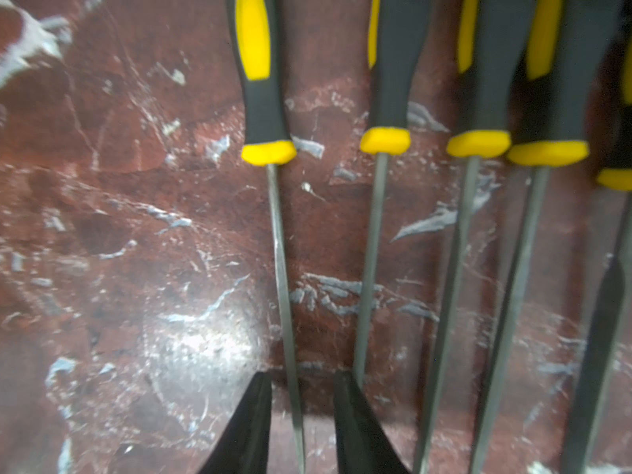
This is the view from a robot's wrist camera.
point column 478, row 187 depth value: 9.3 cm
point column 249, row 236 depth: 9.6 cm
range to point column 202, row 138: 9.1 cm
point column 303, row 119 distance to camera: 9.0 cm
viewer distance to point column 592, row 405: 9.7 cm
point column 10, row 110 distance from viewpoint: 9.1 cm
